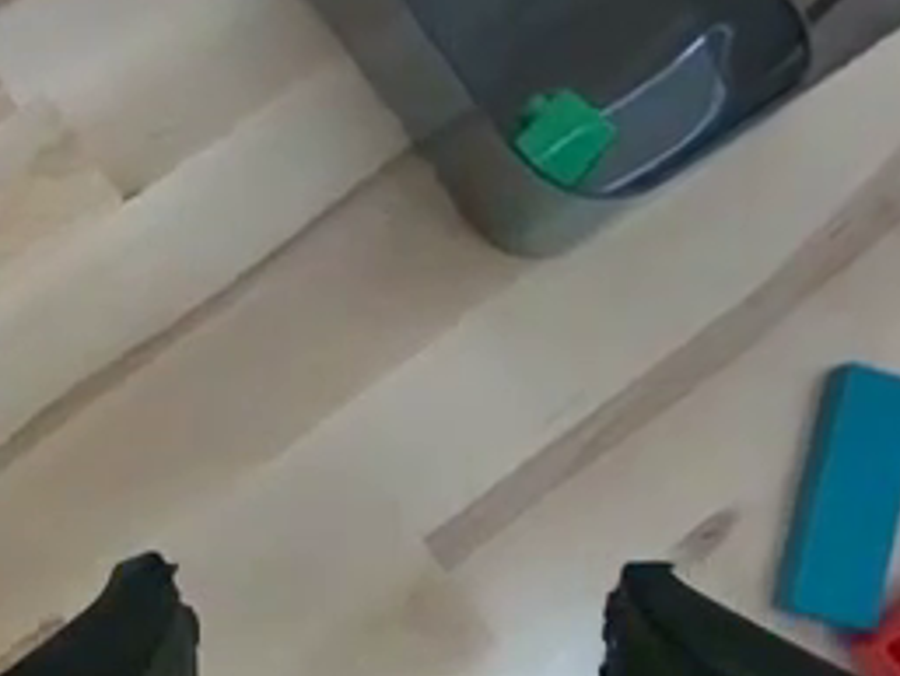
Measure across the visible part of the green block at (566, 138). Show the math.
Real size: about 2.4 cm
Edge pixels: (524, 112), (598, 158)
Apparent size = sqrt((598 - 524)^2 + (158 - 112)^2) = 87 px
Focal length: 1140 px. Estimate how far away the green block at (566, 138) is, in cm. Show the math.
Distance from the camera = focal length * real size / apparent size = 1140 * 2.4 / 87 = 31.4 cm
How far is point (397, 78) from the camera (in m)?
0.313
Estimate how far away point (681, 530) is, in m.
0.326
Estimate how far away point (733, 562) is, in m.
0.325
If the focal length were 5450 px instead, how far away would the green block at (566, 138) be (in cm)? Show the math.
Distance from the camera = focal length * real size / apparent size = 5450 * 2.4 / 87 = 150.3 cm
